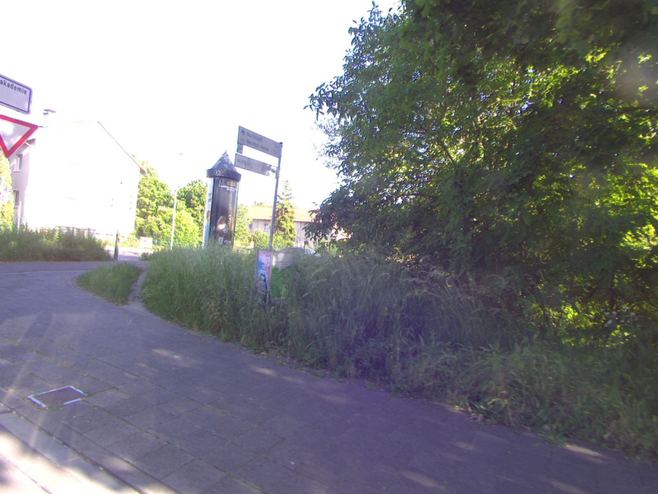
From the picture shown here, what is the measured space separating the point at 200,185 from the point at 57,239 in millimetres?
28615

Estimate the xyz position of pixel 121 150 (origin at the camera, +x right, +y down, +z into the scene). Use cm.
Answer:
(-1911, -856, 3768)

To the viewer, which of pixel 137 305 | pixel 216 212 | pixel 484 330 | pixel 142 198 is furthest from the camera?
pixel 142 198

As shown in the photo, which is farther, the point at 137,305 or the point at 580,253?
the point at 137,305

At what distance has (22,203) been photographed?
31.6 meters

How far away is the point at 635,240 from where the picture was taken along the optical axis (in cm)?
545

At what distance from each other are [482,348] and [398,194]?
5.83 m

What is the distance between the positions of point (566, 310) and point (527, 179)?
6.32 feet

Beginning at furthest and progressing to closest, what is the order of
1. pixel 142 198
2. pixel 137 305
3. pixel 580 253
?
pixel 142 198
pixel 137 305
pixel 580 253

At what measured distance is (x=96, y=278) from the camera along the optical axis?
28.4ft

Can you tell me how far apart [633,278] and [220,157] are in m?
17.8

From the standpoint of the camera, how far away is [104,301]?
7584mm

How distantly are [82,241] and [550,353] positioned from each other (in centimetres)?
1383

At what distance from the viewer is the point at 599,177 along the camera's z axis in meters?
5.15

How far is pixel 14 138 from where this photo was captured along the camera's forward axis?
294 inches

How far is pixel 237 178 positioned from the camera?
2019cm

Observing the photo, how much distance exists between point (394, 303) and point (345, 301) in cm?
74

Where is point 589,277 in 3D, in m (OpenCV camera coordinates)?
(3.80, 0.42, 5.91)

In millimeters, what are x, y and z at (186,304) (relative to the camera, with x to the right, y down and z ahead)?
(-2394, 933, 6816)

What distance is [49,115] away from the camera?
36.6 m

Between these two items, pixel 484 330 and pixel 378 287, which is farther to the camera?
pixel 378 287

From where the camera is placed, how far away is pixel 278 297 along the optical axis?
674 cm

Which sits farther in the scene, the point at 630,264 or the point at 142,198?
the point at 142,198
